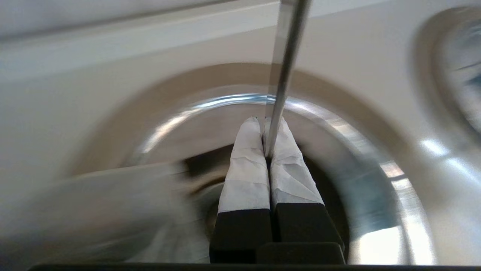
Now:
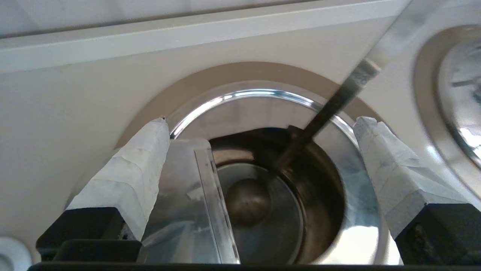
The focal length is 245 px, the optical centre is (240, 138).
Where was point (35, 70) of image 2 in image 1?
out of view
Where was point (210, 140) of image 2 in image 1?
[185, 161]
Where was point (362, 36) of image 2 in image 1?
[349, 28]
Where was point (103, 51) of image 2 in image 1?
[49, 62]
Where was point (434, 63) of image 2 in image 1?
[432, 52]
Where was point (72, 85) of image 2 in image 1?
[10, 105]
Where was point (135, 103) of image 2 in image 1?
[89, 121]
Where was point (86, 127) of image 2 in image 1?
[26, 155]
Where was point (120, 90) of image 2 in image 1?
[71, 107]
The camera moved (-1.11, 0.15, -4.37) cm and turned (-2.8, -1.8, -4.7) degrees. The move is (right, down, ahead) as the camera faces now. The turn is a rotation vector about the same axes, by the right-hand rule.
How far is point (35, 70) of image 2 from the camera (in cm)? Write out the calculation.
Same point in image 1: out of view, so can't triangulate
Depth: about 26.4 cm
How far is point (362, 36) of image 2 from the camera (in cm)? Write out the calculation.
Same point in image 1: (349, 28)
Lens distortion: small
With the camera's turn undone = (349, 28) rotated by (2.8, 1.8, 4.7) degrees = (371, 22)
Shift in y = 22 - 36 = -14 px
Pixels from centre = 22 - 138 = -116 px
Depth = (focal length * move down - pixels from centre * move ahead) / shift = (245 * 0.15 - (-116) * (-4.37)) / (-14) = (36.75 - 506.92) / (-14) = -470.17 / (-14) = 33.6 cm
